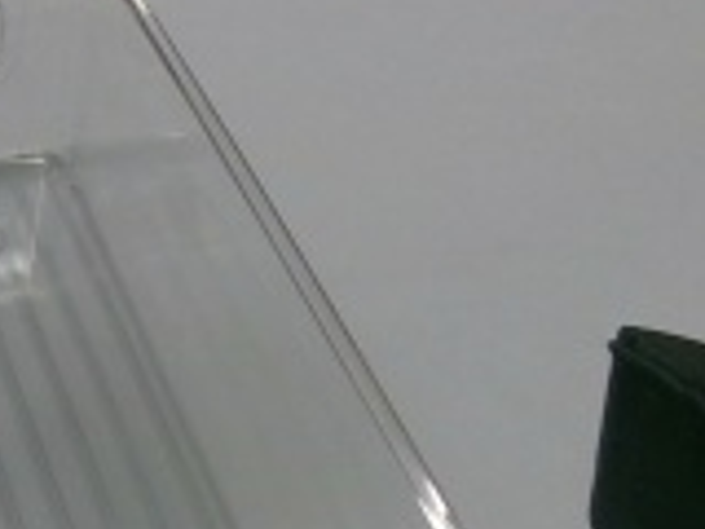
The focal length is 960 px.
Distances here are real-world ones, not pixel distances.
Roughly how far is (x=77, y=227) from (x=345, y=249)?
7.7 centimetres

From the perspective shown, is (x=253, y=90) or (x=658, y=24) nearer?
(x=253, y=90)

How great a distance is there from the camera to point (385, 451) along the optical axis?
0.788 ft

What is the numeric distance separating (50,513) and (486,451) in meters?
0.11

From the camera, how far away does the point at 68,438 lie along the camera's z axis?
21.4 centimetres

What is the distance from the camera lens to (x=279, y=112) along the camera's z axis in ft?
1.01

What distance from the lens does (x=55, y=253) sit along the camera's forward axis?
0.805ft

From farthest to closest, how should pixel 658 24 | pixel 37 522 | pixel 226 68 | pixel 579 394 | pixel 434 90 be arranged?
pixel 658 24 → pixel 434 90 → pixel 226 68 → pixel 579 394 → pixel 37 522

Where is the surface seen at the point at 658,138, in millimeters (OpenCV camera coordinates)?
(102, -42, 356)

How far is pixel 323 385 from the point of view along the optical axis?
24.7 centimetres

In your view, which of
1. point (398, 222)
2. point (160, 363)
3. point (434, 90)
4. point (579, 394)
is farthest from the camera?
point (434, 90)

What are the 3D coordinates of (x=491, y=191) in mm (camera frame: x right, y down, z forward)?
(41, -22, 314)

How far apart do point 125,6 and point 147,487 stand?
0.354ft

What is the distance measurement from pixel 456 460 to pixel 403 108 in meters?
0.13

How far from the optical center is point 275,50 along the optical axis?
32.6 centimetres

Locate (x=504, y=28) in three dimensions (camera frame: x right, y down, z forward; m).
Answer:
(0.053, -0.085, 0.372)

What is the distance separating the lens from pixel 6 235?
0.24 metres

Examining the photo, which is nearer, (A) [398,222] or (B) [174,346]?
(B) [174,346]

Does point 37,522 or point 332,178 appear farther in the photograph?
point 332,178

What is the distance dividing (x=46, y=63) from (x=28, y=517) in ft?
0.38

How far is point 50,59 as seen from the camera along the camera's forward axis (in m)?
0.24

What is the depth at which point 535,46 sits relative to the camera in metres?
0.37

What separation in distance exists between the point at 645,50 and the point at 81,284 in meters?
0.24
